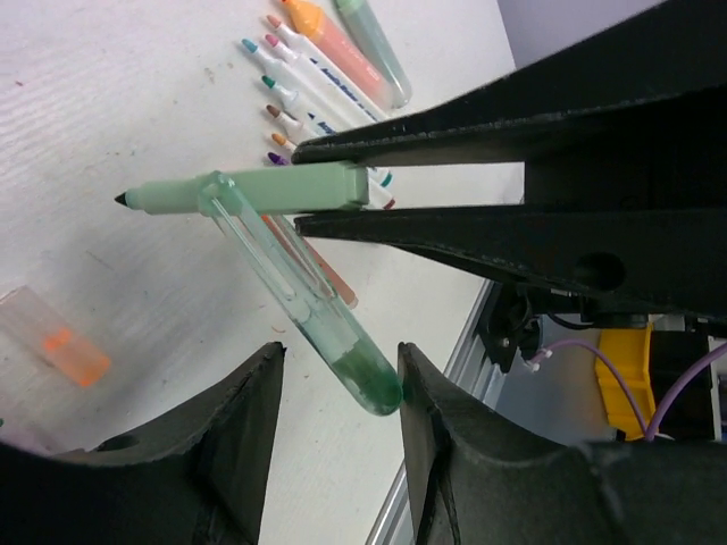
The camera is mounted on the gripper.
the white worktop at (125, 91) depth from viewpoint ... 178 mm
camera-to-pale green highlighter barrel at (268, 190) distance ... 122 mm
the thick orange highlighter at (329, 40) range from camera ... 262 mm
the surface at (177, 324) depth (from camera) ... 189 mm
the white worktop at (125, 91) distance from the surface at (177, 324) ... 98 mm
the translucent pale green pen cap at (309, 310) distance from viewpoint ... 116 mm
